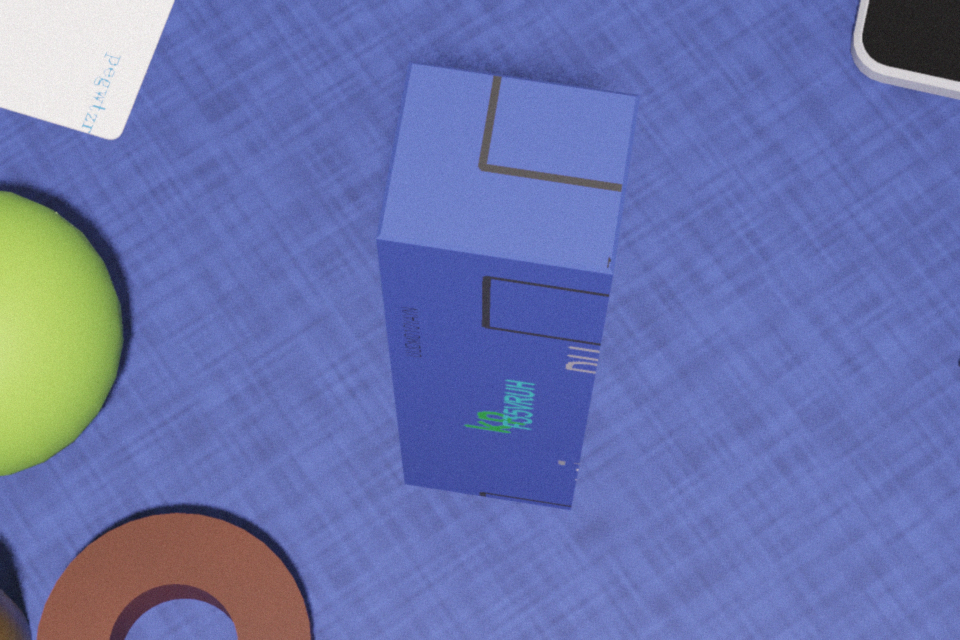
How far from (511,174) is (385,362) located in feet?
0.62

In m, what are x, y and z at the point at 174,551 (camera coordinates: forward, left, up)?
(0.562, 0.076, -0.058)

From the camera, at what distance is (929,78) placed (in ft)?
2.02

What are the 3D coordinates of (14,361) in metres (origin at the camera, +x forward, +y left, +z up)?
(0.533, 0.110, -0.010)

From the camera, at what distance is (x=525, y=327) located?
0.45 meters

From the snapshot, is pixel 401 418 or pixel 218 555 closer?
pixel 401 418

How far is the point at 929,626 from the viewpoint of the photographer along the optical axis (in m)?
0.58

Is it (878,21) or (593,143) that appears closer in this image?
(593,143)

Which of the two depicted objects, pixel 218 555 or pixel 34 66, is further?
pixel 34 66

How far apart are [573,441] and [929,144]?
160mm

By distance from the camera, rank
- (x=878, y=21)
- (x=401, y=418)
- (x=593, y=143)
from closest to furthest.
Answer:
(x=593, y=143) < (x=401, y=418) < (x=878, y=21)

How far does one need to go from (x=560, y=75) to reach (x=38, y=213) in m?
0.15

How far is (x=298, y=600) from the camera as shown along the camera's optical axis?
55.8 centimetres

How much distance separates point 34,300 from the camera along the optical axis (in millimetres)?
537

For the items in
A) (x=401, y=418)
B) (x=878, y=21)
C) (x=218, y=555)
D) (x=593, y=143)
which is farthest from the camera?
(x=878, y=21)

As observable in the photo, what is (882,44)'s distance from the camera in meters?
0.62

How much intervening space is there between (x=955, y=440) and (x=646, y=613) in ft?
0.31

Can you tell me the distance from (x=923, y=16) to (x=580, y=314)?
229 millimetres

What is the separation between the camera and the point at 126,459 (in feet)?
1.93

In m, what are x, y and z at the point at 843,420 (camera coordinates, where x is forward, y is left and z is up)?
(0.593, -0.096, -0.027)

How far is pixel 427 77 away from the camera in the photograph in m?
0.42

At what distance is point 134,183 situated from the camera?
613 millimetres

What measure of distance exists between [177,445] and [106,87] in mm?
105
